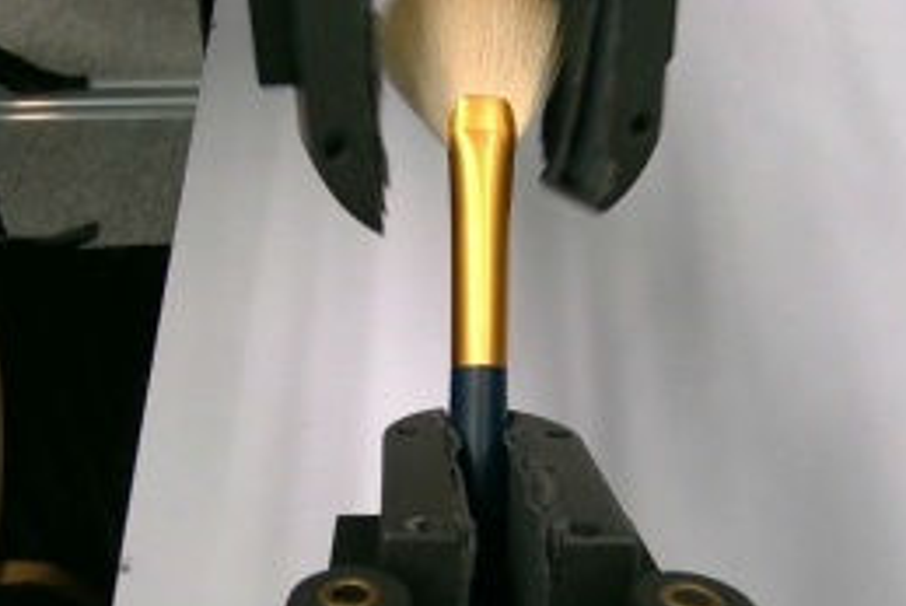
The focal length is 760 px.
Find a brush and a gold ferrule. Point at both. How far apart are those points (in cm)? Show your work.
Brush: at (466, 43), depth ≈ 8.7 cm
Gold ferrule: at (484, 131), depth ≈ 8.9 cm
Gap across the image ≈ 1.0 cm
Depth gap = 8.9 - 8.7 = 0.2 cm
Total distance = √(gap across the image² + depth gap²) = √(1.0² + 0.2²) = 1.0 cm
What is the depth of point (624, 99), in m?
0.082
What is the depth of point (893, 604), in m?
0.177
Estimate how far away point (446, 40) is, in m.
0.087
